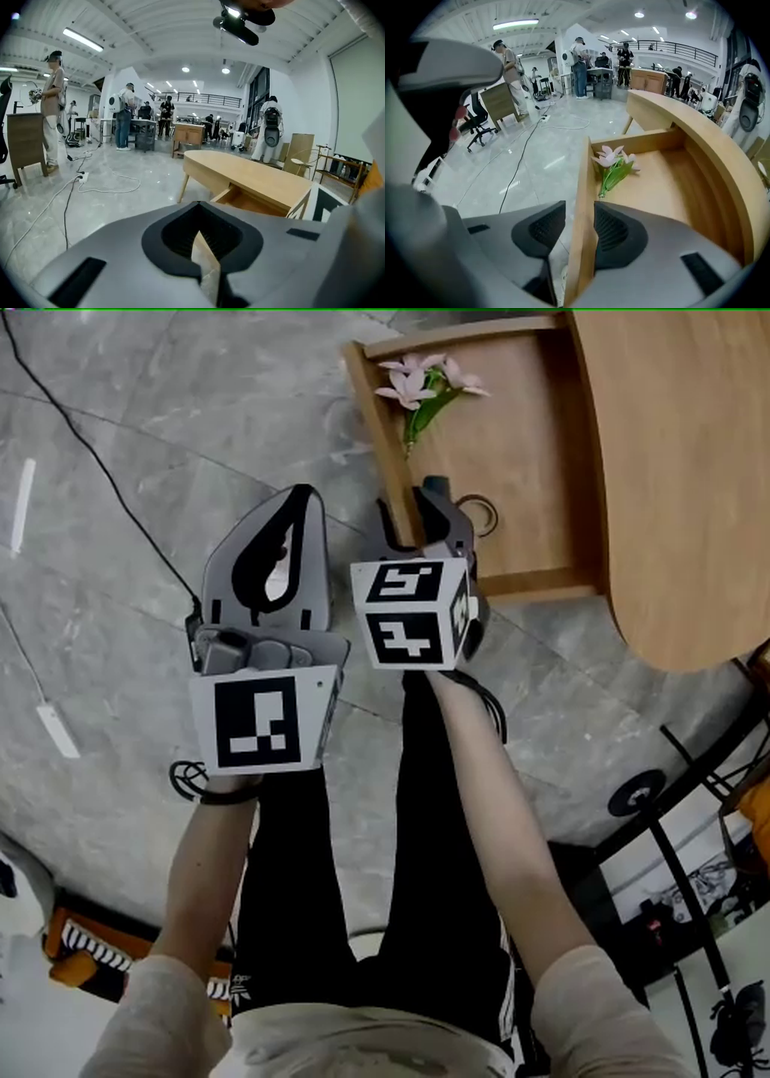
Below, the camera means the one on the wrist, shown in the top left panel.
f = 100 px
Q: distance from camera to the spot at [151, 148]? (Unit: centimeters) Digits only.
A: 253.2
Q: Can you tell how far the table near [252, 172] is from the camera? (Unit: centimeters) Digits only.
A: 44.1
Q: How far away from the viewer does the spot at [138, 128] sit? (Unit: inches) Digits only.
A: 97.5
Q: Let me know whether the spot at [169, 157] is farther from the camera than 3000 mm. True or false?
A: false
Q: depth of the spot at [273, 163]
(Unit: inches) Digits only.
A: 76.6
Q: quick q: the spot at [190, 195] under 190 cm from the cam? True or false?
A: true
